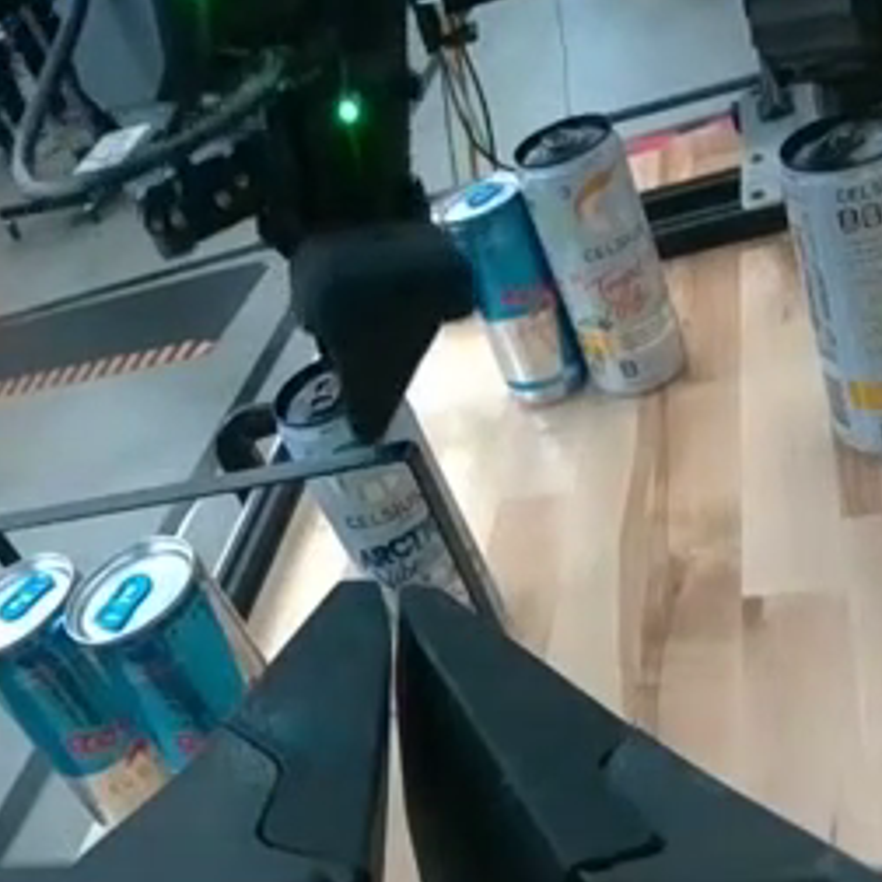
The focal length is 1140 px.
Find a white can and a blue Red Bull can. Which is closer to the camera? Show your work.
White can: at (575, 176), depth ≈ 58.9 cm
Blue Red Bull can: at (47, 684), depth ≈ 39.8 cm
Compare the depths: 39.8 < 58.9
Closer: blue Red Bull can
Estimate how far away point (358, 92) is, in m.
0.410
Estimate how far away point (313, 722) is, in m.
0.075
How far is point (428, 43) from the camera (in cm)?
121.1
